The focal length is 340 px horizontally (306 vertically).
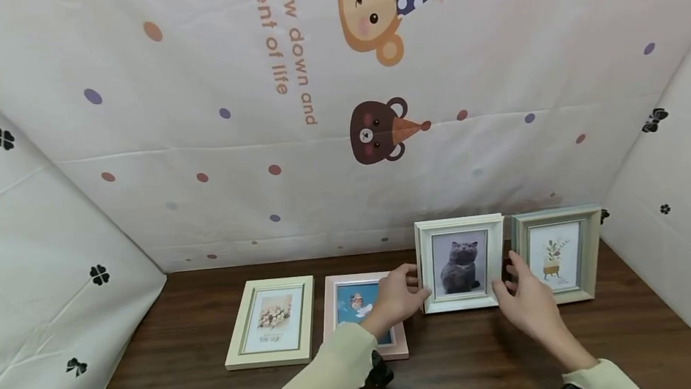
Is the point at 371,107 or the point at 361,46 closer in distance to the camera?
the point at 361,46

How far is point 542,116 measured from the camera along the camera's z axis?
541 mm

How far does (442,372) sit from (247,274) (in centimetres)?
44.8

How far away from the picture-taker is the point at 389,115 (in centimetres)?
49.6

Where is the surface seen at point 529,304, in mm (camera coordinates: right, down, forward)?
(252, 168, 456)

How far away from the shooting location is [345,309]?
646mm

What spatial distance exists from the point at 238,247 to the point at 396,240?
0.337 meters

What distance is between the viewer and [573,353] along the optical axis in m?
0.403

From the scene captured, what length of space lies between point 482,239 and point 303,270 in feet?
1.241

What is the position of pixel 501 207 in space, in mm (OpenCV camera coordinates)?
(319, 30, 683)

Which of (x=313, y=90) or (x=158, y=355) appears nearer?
(x=313, y=90)

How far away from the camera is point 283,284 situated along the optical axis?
0.709 metres

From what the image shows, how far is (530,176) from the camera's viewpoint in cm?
62.5

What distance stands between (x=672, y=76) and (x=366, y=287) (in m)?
0.655

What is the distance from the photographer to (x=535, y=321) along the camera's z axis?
1.433 feet

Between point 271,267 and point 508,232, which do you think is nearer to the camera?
point 508,232

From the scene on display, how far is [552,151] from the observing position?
59.2 centimetres

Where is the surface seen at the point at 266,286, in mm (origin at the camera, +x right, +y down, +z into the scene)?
(-164, 213, 708)

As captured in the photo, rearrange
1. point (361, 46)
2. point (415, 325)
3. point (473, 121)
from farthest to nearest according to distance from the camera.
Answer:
point (415, 325), point (473, 121), point (361, 46)

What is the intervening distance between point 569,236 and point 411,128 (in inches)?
14.06

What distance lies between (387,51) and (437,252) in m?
0.371

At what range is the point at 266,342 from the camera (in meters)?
0.605

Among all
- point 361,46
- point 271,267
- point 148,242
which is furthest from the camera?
point 271,267
